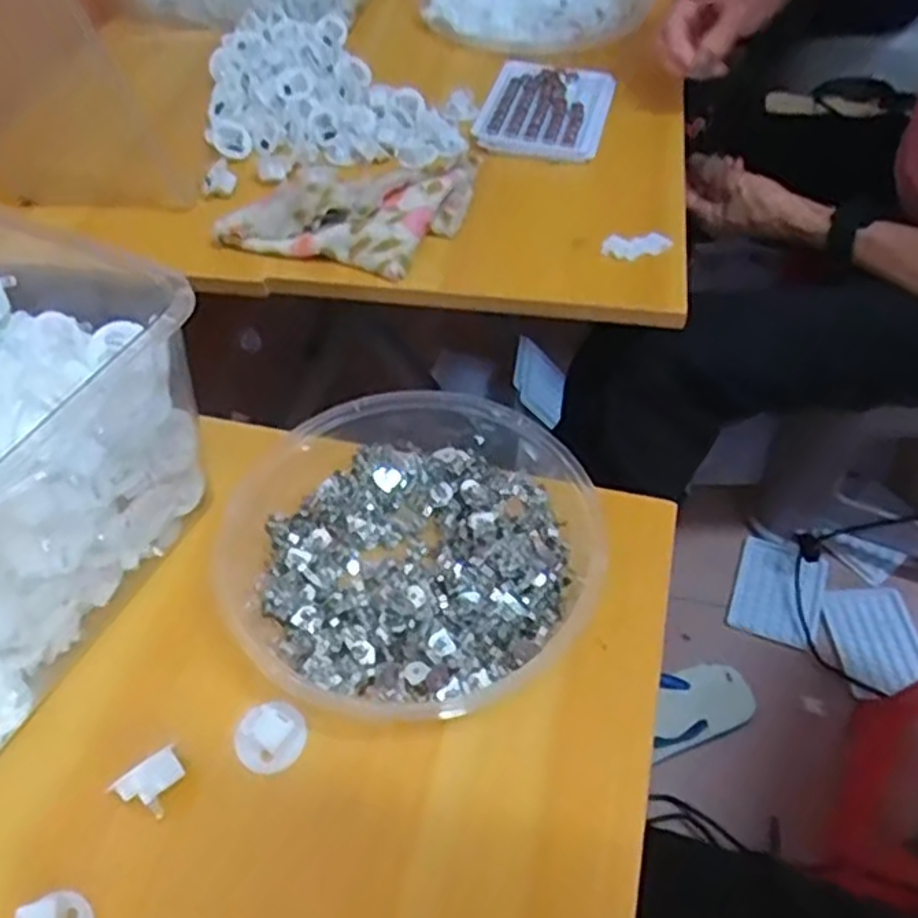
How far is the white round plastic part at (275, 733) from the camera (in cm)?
37.8
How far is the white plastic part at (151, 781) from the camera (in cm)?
36.2
